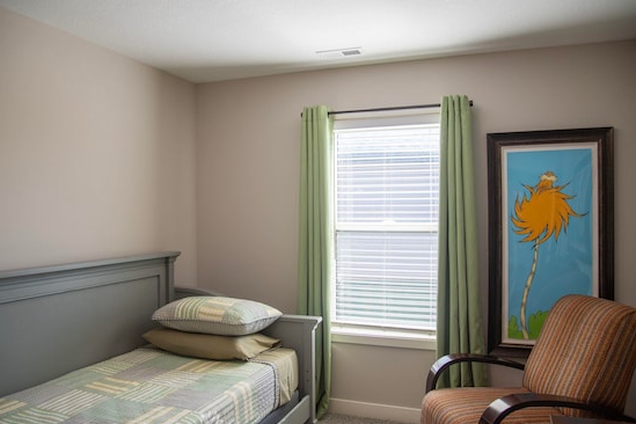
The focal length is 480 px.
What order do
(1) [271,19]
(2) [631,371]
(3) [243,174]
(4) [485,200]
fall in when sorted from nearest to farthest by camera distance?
1. (2) [631,371]
2. (1) [271,19]
3. (4) [485,200]
4. (3) [243,174]

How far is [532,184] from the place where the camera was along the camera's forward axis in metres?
3.10

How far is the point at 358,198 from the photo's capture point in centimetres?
357

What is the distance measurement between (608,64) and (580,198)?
2.81ft

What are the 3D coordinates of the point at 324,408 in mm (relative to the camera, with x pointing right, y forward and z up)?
(49, 3434, -1414)

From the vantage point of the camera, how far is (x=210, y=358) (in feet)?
9.44

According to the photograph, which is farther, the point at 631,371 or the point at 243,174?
the point at 243,174

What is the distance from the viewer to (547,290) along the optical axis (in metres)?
3.05

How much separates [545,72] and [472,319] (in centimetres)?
167

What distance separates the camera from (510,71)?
10.5 feet

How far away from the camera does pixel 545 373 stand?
2443 mm

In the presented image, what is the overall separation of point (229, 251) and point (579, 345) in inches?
100.0

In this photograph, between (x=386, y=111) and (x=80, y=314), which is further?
(x=386, y=111)

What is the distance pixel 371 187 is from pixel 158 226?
1.62 m

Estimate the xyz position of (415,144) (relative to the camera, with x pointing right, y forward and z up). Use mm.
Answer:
(697, 3424, 486)

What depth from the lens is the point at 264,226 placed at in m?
3.77

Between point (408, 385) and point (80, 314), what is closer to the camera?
point (80, 314)

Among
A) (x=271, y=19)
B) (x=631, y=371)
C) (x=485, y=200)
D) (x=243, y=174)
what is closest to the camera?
(x=631, y=371)

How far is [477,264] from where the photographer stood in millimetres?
3170

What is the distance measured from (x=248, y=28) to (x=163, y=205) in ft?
5.04

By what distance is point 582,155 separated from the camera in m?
3.01

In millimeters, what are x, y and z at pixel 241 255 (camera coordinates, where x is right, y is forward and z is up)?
(-618, 3836, -351)

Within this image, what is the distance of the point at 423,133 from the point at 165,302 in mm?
2232
